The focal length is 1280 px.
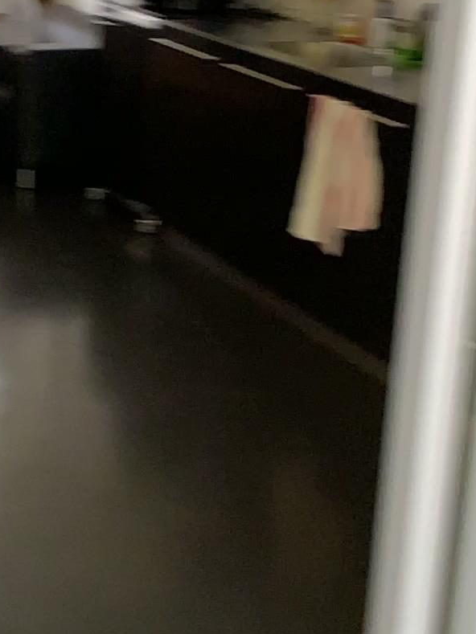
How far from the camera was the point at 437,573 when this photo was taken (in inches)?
48.5

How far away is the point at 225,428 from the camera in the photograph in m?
3.62

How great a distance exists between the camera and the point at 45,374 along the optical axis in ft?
12.7

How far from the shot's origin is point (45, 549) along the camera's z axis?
2.97 m

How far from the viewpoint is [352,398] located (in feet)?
12.5

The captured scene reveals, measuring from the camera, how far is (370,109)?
13.0 feet

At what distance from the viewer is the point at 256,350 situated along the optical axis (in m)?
4.17

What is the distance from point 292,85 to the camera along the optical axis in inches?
164
